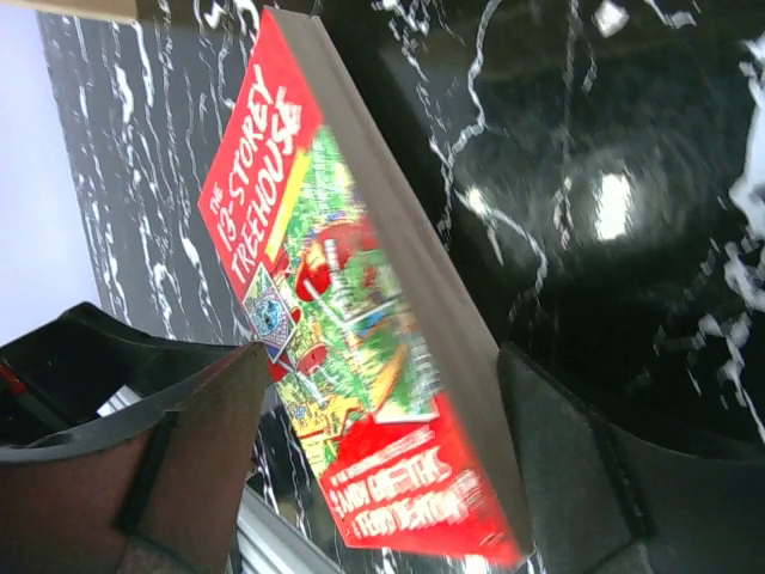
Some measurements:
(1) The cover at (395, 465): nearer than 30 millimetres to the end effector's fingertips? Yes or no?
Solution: No.
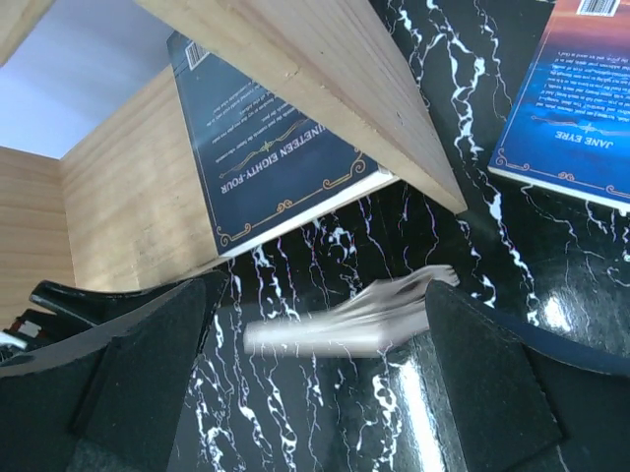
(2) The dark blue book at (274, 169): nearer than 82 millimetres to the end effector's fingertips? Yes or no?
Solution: No.
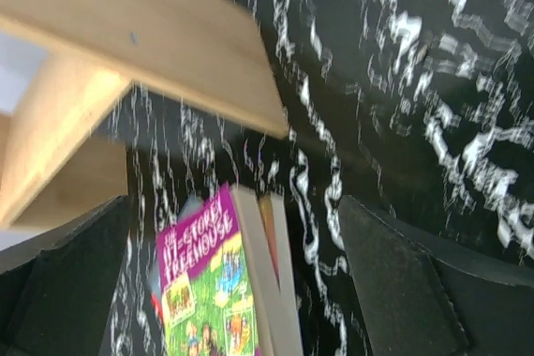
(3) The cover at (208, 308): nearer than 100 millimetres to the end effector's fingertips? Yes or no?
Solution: No.
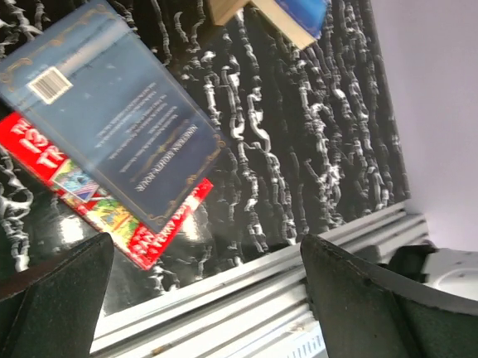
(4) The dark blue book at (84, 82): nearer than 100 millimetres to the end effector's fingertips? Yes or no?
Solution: No.
